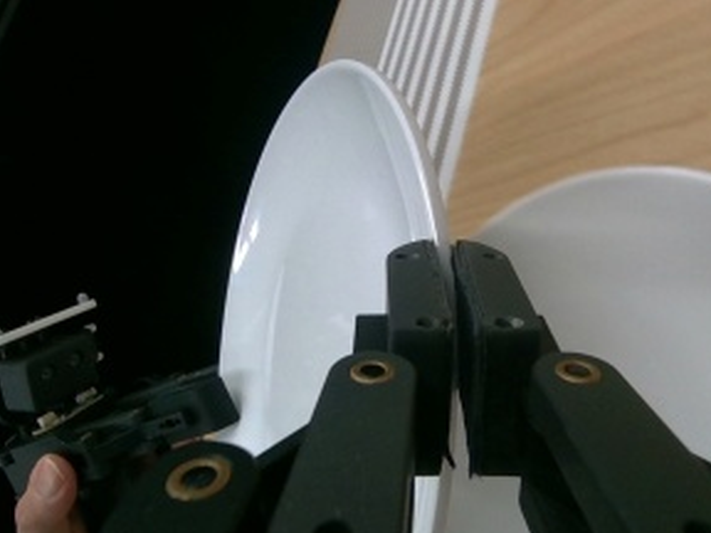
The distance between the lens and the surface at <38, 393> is twenty-nine centimetres.
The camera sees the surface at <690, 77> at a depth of eighteen centimetres.
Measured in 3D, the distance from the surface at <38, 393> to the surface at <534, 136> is twenty-eight centimetres.
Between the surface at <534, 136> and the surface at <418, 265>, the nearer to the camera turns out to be the surface at <418, 265>.
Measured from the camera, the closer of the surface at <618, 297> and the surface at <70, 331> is the surface at <618, 297>.
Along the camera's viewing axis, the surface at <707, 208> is fourteen centimetres out.
